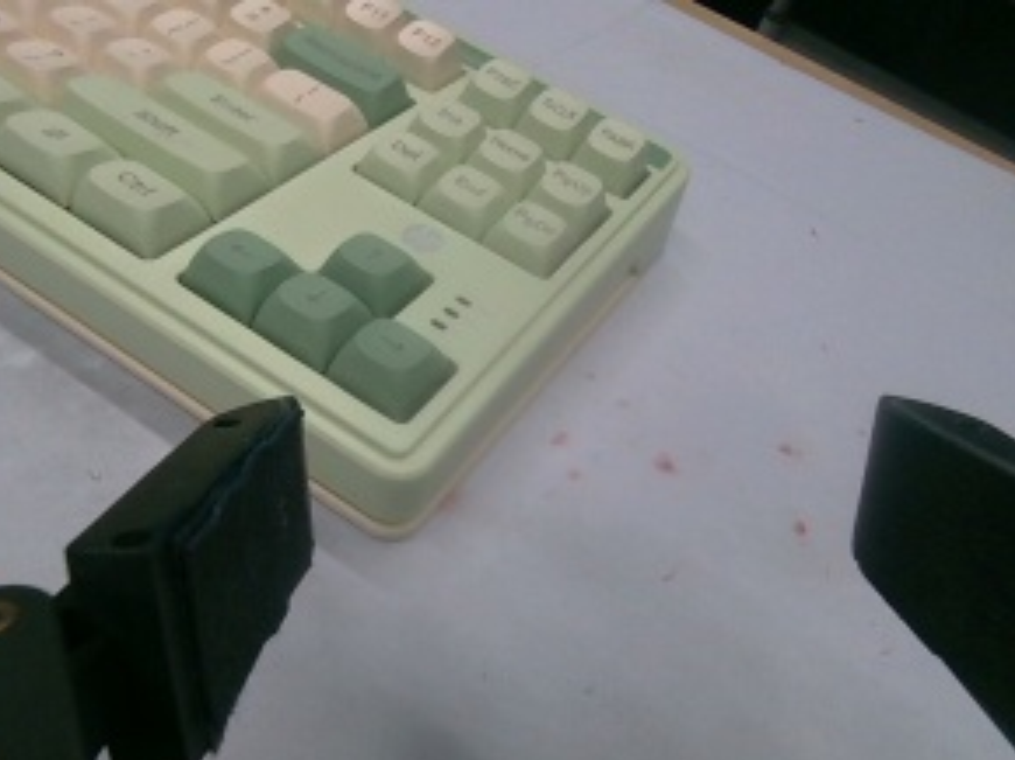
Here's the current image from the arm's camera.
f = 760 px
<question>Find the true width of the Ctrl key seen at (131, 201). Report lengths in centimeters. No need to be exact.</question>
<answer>2cm</answer>
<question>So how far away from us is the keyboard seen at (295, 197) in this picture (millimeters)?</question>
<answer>179mm</answer>
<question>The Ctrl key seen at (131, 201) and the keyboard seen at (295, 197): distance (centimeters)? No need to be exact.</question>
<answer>4cm</answer>
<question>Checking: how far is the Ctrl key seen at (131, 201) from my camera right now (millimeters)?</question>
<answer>156mm</answer>
